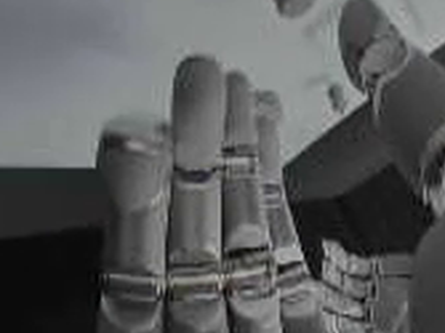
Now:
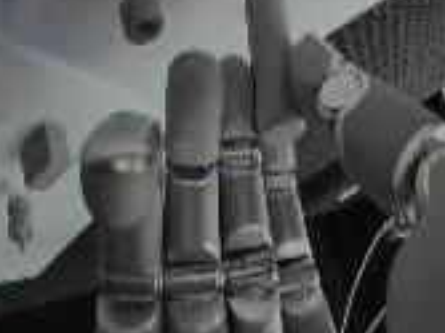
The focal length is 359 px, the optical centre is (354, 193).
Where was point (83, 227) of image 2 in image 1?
[323, 130]
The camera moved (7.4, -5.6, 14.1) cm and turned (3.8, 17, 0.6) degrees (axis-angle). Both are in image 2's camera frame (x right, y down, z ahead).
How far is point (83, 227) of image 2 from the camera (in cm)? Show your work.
Same point in image 1: (323, 130)
Lens distortion: too large to triangulate
Depth ~ 25.8 cm
